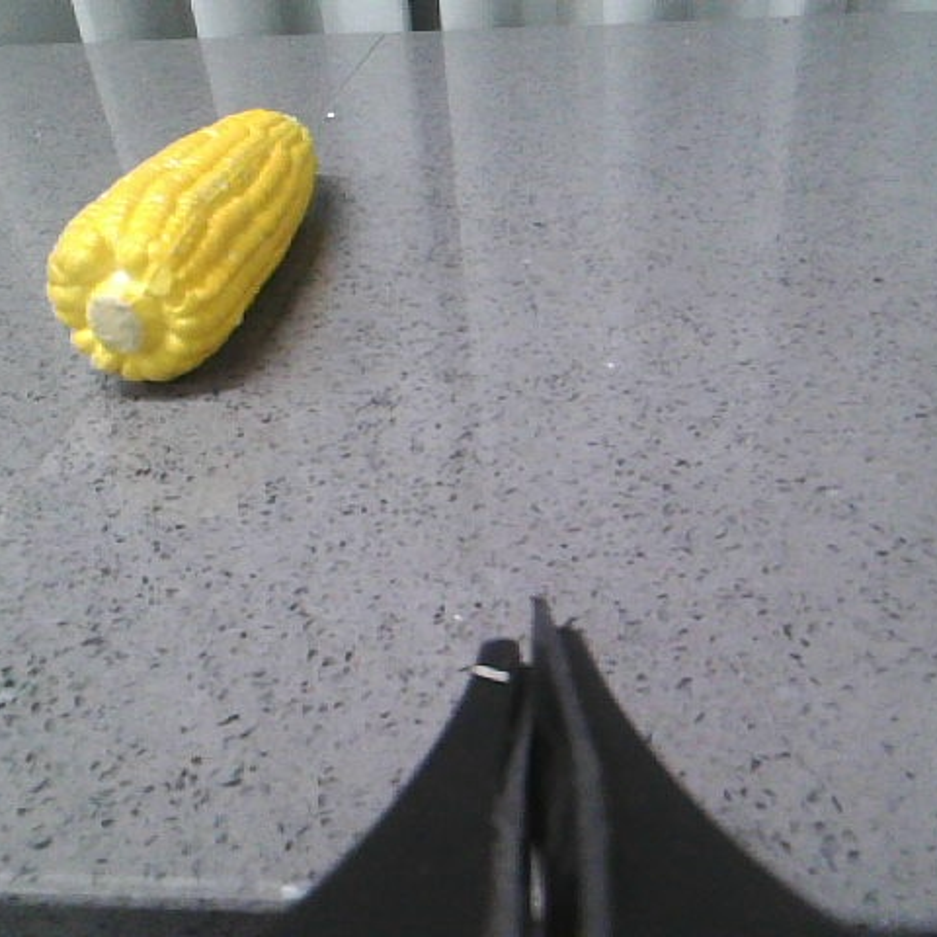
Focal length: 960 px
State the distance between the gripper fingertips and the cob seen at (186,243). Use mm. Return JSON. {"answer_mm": 192}
